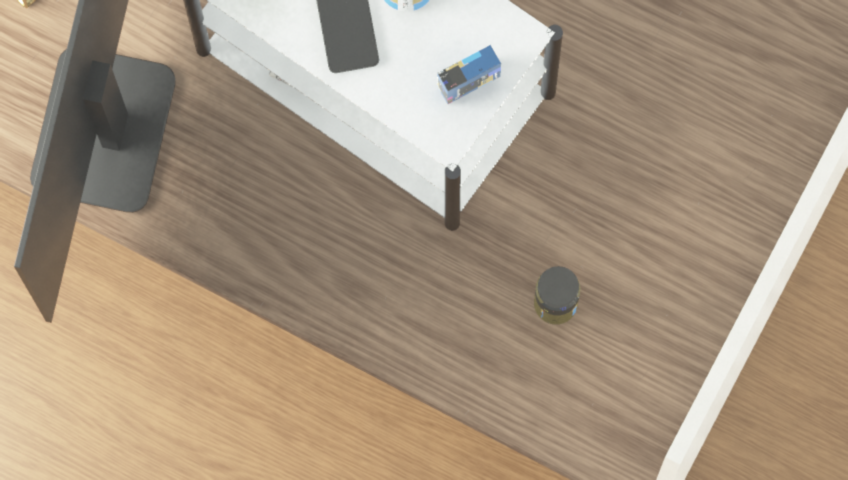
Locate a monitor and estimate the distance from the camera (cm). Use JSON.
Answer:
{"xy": [91, 143], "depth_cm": 487.1}

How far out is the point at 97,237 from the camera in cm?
581.2

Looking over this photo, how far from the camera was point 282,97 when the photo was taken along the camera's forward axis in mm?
4986

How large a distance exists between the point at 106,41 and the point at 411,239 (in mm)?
513

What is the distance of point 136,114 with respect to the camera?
4.98 meters

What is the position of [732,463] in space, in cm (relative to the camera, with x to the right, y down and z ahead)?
(50.0, 36.3, 572.5)

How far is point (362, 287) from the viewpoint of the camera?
16.185 feet

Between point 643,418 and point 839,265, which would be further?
point 839,265

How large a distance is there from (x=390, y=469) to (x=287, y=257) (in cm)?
86.8

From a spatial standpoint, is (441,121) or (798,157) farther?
(798,157)

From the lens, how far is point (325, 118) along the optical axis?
4979mm

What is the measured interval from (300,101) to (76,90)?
0.44 meters

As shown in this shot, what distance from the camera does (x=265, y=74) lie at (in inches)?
196.60

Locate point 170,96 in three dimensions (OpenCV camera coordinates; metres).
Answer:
(-0.358, -0.203, 4.983)

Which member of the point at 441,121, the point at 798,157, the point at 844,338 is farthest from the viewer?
the point at 844,338

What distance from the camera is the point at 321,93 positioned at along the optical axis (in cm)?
482.7

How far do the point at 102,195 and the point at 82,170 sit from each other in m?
0.12

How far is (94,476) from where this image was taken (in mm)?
5727
